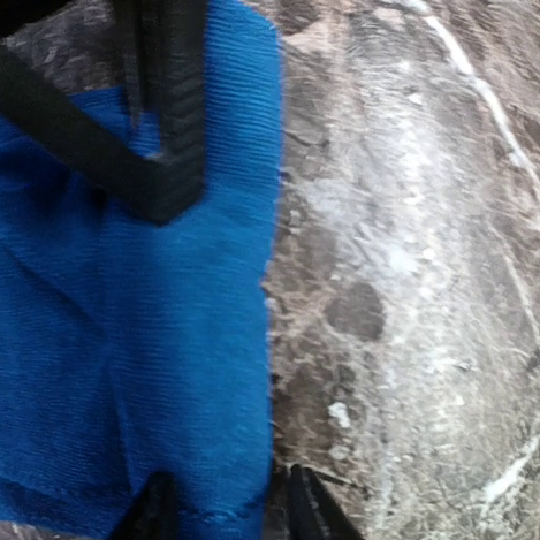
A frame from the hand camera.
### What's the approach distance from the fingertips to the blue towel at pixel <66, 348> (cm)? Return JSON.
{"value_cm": 3.0}

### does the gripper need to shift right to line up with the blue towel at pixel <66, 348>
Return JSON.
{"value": false}

